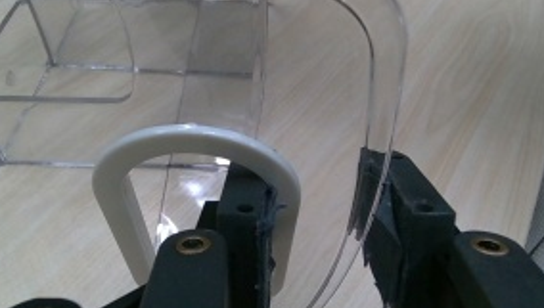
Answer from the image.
Could you check which is nearer to the camera, the spot at pixel (251, 111) or the spot at pixel (188, 261)?
The spot at pixel (188, 261).
Taking depth into account, what's the distance between the spot at pixel (85, 228) and the spot at pixel (251, 238)?
13.5 centimeters.
Please identify which of the spot at pixel (489, 6) and the spot at pixel (251, 238) is nearest the camera.
The spot at pixel (251, 238).
How far is the spot at pixel (60, 16) from where the picture was taken?
28.5 centimeters.
Need depth of the spot at pixel (27, 171) from the camera.
20.2 centimeters.
does the camera sit more than 41 centimeters from the spot at pixel (85, 228)
No.
Find the distance between the spot at pixel (60, 16) and the spot at pixel (489, 6).
33.3 centimeters.
